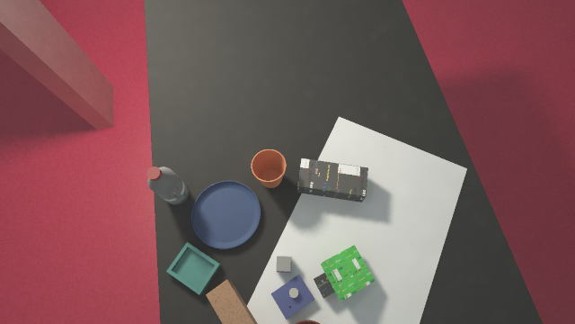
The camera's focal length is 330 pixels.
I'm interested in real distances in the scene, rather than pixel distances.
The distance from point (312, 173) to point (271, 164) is 11.5 centimetres.
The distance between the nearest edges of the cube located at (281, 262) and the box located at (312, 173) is 16.7 centimetres.
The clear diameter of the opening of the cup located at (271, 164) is 8.0 centimetres.
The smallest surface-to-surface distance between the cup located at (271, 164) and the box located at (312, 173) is 3.7 centimetres.
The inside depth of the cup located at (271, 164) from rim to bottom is 9.6 centimetres.
